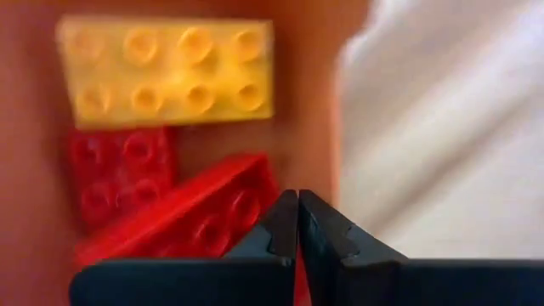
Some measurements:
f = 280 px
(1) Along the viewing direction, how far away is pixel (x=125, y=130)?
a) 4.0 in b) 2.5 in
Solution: a
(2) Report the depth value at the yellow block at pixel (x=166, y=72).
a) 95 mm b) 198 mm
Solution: a
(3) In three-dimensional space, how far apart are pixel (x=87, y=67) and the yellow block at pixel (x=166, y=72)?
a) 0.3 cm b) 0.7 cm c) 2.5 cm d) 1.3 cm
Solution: c
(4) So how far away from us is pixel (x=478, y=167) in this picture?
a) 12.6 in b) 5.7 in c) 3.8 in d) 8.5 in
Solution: b
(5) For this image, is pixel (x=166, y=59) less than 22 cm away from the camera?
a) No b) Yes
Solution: b
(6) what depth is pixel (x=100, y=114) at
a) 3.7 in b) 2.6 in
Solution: a
